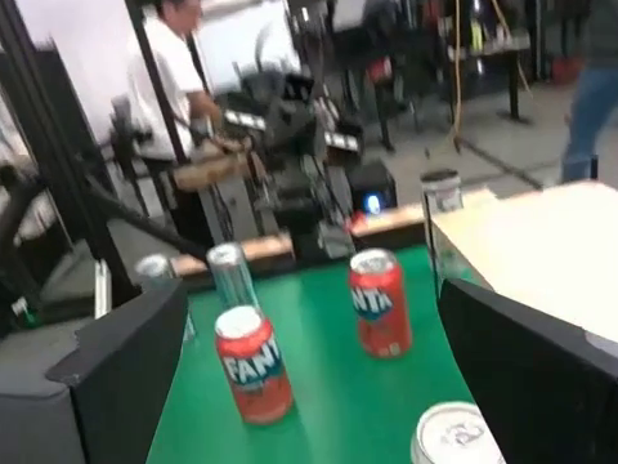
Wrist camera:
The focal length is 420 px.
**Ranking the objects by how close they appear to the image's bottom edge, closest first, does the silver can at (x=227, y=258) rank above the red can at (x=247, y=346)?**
No.

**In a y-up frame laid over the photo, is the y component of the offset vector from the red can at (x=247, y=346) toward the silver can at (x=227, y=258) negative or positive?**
Positive.

